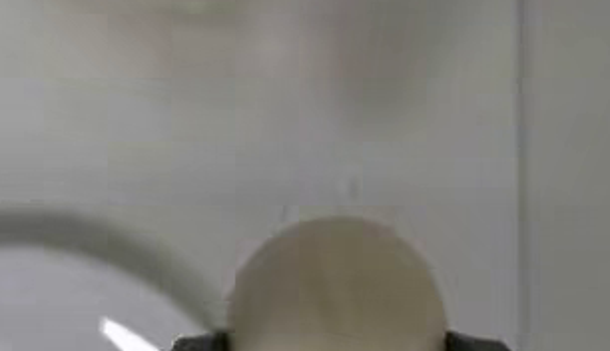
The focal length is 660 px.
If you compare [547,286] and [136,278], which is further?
[547,286]

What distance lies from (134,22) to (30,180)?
4.93 inches

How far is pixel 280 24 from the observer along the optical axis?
1.579ft

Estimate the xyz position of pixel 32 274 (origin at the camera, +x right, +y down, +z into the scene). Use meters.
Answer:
(-0.165, 0.060, 0.398)

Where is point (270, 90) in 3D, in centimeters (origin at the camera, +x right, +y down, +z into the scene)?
(-2.5, -6.0, 47.2)

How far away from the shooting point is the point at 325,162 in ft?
1.563

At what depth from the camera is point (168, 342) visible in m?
0.417

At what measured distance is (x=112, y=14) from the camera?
447mm

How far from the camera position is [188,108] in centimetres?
45.3

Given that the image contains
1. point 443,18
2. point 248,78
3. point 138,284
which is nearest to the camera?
point 138,284

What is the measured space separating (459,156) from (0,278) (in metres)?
0.331

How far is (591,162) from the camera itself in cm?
54.2

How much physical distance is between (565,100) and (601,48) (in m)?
0.061

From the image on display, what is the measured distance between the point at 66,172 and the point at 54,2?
112 mm

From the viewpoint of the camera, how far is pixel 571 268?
52.3cm

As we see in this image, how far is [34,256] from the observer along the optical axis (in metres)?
0.397

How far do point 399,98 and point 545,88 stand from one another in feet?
0.427

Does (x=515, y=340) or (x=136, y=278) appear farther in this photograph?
(x=515, y=340)

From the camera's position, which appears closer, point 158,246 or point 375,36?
point 158,246

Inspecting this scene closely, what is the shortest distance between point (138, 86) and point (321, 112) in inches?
5.10

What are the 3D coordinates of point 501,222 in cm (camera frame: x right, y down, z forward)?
(15.2, 3.7, 51.2)

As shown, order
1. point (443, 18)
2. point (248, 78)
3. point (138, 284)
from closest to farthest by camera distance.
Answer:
point (138, 284), point (248, 78), point (443, 18)

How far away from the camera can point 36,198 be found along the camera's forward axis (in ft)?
1.366
